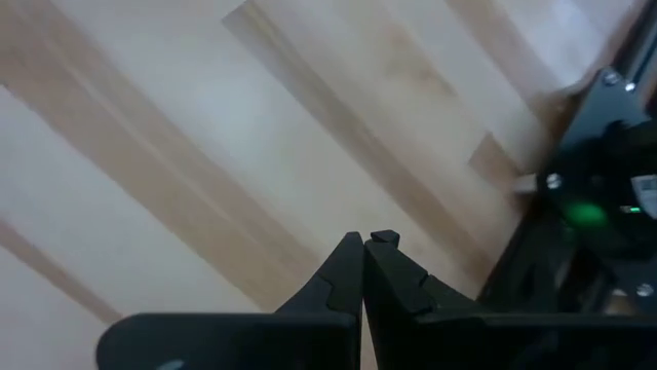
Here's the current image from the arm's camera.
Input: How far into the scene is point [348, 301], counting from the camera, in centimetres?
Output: It's about 6.2 centimetres away.
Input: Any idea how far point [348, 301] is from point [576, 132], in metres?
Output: They're about 0.236 metres apart.
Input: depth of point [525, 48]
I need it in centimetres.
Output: Its depth is about 25.0 centimetres.
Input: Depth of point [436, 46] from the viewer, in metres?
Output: 0.219 metres or so.
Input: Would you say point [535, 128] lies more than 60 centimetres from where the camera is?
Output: Nope
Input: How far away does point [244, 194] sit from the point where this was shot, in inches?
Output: Roughly 6.5 inches.
